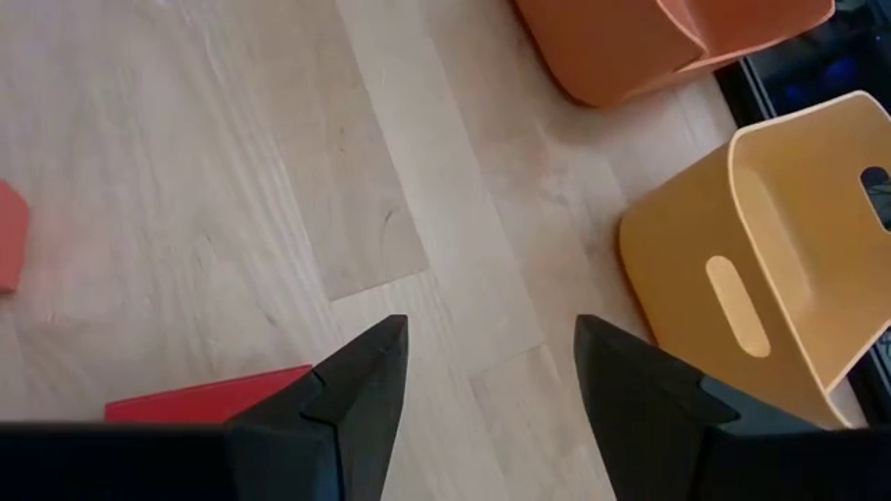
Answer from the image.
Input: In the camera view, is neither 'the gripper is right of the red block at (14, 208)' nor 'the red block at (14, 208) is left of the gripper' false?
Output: Yes.
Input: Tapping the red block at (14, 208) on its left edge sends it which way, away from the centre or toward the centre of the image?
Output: Toward the centre.
